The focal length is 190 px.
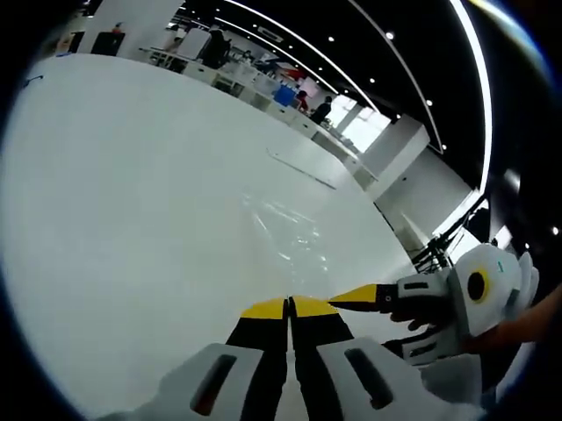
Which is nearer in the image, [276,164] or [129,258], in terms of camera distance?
[129,258]

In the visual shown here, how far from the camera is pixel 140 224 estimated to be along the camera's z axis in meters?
0.153

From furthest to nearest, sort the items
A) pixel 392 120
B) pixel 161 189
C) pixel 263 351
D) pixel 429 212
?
pixel 392 120, pixel 429 212, pixel 161 189, pixel 263 351

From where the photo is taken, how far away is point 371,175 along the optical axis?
3.471 metres

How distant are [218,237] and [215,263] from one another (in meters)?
0.038

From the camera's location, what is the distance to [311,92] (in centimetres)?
567.8

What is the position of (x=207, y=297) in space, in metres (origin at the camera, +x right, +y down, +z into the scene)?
(-0.075, 0.083, 0.154)

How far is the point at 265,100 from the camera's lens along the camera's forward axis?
2.183 m

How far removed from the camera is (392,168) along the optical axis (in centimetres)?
375.0

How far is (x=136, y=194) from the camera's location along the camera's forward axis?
171 mm

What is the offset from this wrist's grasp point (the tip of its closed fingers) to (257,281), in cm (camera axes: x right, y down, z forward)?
(-3.0, 3.1, 7.9)

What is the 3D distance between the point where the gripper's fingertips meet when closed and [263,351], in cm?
6.9

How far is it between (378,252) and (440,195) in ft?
15.815

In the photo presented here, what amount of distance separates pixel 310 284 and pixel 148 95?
61.8cm

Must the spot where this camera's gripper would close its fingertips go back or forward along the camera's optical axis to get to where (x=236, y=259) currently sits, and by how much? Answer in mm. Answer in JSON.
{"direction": "forward", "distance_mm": 85}

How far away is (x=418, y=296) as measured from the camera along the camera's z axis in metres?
0.122

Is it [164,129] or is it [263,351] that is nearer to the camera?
[263,351]

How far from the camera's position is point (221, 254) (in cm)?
20.0

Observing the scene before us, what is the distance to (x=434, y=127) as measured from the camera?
2.865 m

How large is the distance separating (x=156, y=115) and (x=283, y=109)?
208.4cm

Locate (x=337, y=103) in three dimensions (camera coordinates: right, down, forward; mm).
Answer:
(1960, -4088, 5935)

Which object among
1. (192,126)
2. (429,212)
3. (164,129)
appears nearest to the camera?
(164,129)

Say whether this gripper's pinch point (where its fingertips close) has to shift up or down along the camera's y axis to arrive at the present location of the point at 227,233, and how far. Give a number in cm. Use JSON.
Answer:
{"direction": "up", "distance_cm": 2.2}

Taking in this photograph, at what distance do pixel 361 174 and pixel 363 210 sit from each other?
3.057 meters

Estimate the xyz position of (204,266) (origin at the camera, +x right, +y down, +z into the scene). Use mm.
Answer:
(-85, 57, 176)

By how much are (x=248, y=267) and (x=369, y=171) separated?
366.2 cm
